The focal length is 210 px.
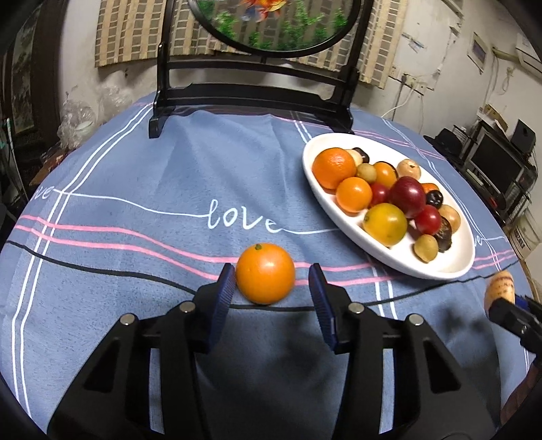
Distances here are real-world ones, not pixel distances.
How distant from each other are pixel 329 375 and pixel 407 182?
171 mm

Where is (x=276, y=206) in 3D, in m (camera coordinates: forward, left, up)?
(0.194, -0.005, 0.008)

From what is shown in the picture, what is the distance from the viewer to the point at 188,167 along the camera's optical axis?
0.208m

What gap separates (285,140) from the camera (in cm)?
28.9

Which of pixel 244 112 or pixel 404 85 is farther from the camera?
pixel 404 85

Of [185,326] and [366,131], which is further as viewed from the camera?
[366,131]

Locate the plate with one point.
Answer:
(454, 260)

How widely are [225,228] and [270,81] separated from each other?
961 millimetres

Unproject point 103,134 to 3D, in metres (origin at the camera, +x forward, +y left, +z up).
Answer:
(0.229, 0.262, 0.126)

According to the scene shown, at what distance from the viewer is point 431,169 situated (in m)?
0.355

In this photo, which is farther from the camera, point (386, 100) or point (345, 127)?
point (386, 100)

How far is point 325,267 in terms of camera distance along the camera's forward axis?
15.9cm

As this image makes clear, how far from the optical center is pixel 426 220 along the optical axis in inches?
6.54

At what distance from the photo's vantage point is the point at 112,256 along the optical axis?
116mm

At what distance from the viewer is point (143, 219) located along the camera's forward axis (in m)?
0.149

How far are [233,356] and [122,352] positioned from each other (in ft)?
0.231

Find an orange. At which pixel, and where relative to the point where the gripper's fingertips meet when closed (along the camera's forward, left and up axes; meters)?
[265, 273], offset (-0.017, 0.003, 0.002)

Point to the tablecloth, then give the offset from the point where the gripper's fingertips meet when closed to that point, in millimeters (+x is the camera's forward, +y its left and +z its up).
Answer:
(135, 202), offset (30, 123, 45)

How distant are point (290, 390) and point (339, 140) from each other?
0.297 m

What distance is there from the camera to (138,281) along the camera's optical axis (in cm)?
11.0
